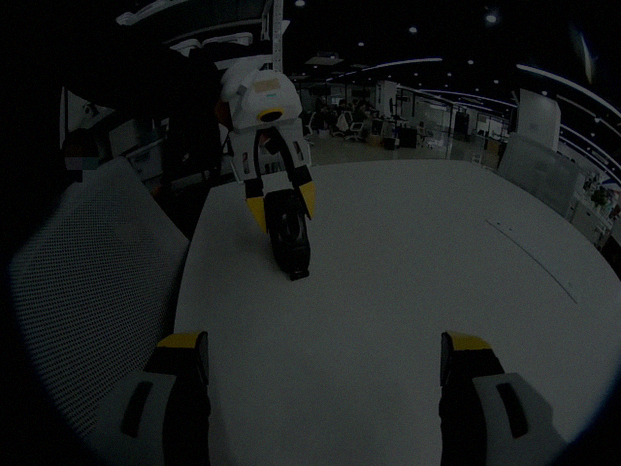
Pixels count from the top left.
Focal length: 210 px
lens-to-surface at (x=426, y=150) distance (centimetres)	397.2
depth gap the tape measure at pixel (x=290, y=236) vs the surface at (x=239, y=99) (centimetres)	7.5
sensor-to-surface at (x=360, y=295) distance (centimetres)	21.9
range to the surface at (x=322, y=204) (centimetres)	40.3
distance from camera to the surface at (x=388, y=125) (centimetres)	403.1
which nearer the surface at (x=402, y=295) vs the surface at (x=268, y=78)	surface at (x=268, y=78)
